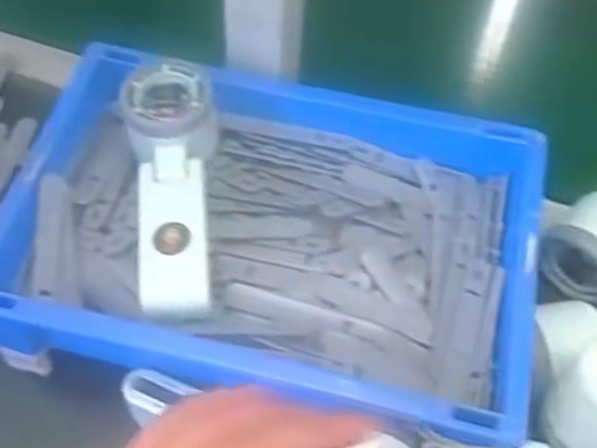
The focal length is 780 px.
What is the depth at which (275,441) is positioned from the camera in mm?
296

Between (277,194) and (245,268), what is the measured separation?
5.9 cm

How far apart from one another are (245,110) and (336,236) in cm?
11.6

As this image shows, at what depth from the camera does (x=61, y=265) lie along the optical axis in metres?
0.47

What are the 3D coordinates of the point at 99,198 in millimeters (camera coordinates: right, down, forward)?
(-128, -16, 496)

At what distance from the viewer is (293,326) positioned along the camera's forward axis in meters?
0.44

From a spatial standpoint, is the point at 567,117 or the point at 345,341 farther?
the point at 567,117

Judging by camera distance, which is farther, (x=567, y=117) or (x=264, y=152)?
(x=567, y=117)

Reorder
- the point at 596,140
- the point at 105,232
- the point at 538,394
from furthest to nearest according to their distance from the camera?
the point at 596,140
the point at 105,232
the point at 538,394

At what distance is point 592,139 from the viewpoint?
155.7 centimetres

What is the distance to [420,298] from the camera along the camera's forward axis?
464mm

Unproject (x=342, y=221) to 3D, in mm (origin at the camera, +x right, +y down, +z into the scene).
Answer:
(28, -2, 492)

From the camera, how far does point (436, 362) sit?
43.9 cm

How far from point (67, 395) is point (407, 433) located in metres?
0.22

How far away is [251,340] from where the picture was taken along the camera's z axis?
0.43 meters

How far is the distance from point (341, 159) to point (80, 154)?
170 mm

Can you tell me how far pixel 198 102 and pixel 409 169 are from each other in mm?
145

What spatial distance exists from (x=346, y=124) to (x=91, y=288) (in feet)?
0.67

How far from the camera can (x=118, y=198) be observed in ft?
1.64

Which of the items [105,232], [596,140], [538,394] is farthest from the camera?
[596,140]

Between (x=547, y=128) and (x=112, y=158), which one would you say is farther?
(x=547, y=128)

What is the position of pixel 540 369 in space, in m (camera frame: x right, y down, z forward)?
(0.135, 0.081, 0.439)

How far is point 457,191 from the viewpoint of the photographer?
0.51m
